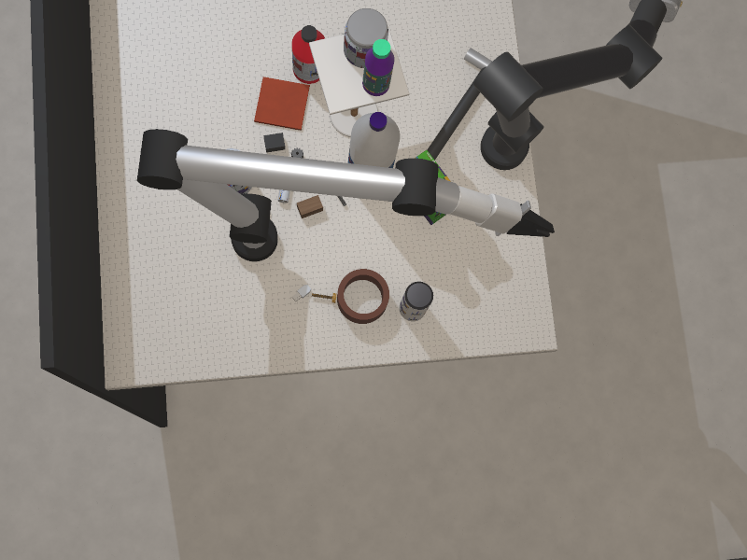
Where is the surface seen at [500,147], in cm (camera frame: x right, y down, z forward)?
(25.0, -26.1, 204.7)

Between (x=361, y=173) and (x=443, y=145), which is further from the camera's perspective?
(x=443, y=145)

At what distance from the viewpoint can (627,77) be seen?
173.7cm

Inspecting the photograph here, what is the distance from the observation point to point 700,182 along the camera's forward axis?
120.22 inches

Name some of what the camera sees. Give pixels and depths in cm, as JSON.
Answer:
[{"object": "can", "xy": [415, 301], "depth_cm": 189.8}, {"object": "bottle", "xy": [303, 54], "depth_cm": 199.6}]

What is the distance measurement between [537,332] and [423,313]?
0.806 feet

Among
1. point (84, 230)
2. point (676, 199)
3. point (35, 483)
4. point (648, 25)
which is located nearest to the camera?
point (648, 25)

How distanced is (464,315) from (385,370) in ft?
2.884

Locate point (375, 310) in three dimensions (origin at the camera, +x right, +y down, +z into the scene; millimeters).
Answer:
(4, 58, 1977)

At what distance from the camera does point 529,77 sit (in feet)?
5.191

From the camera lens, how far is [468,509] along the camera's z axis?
2816 mm

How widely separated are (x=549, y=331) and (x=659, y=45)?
4.800 feet

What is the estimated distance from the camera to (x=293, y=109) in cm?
209.4

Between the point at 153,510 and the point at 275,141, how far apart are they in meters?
1.200

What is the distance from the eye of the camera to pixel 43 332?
5.182 ft

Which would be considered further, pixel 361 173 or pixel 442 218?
pixel 442 218

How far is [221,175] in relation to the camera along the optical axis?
158.9cm

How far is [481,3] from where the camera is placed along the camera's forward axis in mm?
2177
